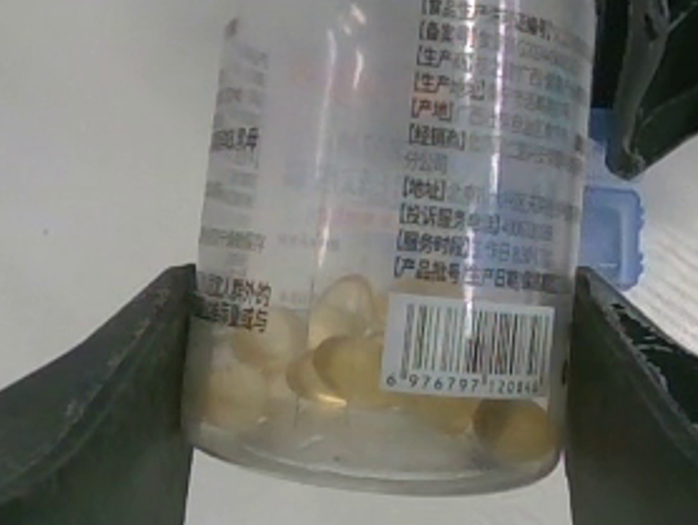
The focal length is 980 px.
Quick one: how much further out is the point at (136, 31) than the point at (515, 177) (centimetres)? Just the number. 31.3
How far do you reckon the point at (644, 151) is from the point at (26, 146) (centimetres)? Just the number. 25.7
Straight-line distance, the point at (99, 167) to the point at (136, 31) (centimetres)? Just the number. 6.5
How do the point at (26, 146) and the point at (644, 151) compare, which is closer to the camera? point at (644, 151)
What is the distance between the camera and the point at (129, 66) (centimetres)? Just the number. 42.9
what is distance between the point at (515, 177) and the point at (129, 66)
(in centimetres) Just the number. 33.9
